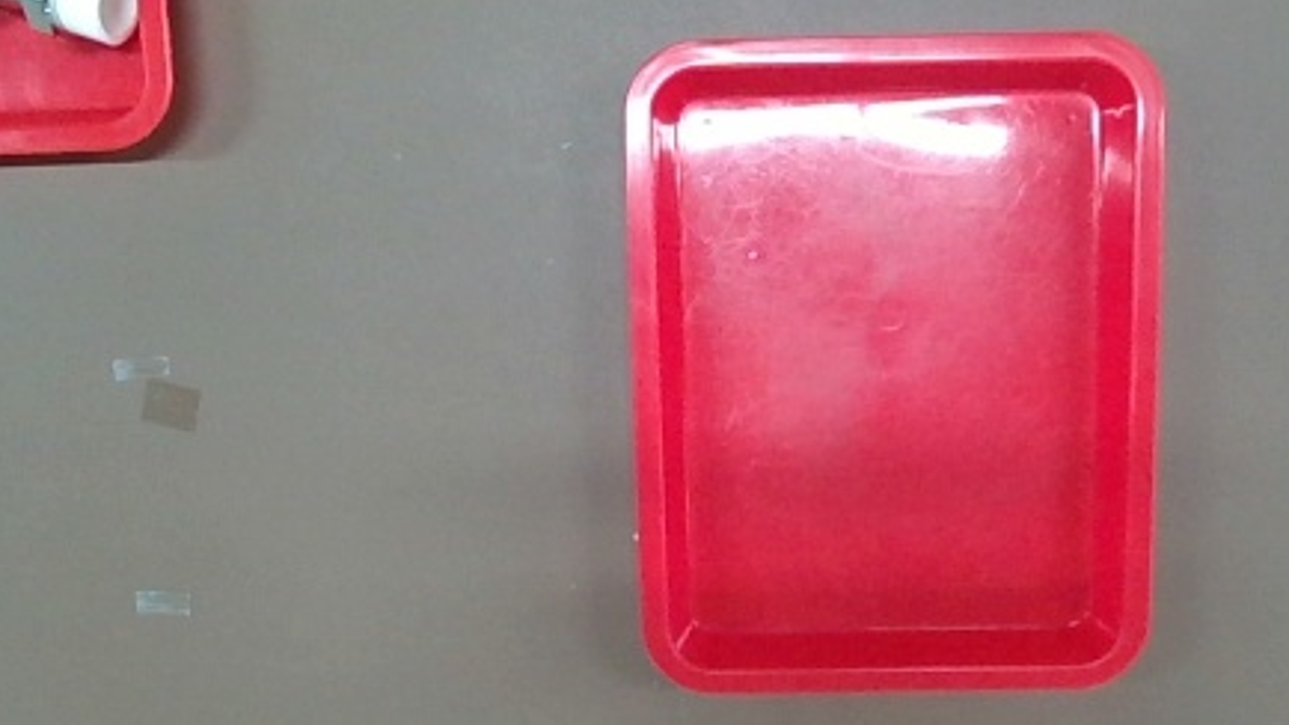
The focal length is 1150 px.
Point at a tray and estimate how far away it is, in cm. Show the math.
Pixel: (895, 236)
Edge pixels: (893, 39), (903, 686)
Span in the image = √((903 − 893)² + (686 − 39)²) = 647 px
Physical span ≈ 32.9 cm
Distance from the camera = focal length × physical span / span in the image = 1150 × 32.9 / 647 = 58.5 cm
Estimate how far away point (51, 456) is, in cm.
62.6
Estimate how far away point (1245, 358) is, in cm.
60.2
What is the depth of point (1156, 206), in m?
0.57
